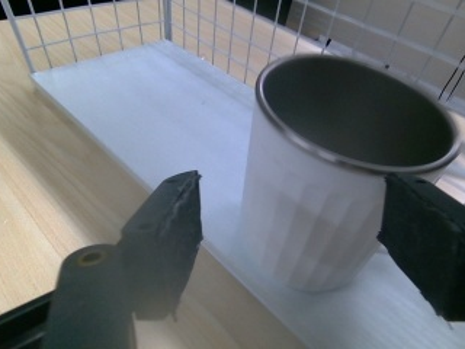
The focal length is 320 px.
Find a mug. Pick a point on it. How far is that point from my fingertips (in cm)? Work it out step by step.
Where the fingertips would meet: at (288, 192), depth ~ 11.2 cm
Mug: at (349, 127), depth ~ 18.2 cm
Ahead = object depth - fingertip depth = 18.2 - 11.2 = 7.0 cm
Right of the fingertips ~ 4.0 cm
Down from the fingertips ~ -3.3 cm
Straight-line distance = sqrt(ahead**2 + right**2 + down**2) = sqrt(7.0**2 + 4.0**2 + (-3.3)**2) = 8.7 cm
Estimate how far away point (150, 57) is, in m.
0.340
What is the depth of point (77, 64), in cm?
30.9
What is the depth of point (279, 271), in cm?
17.2
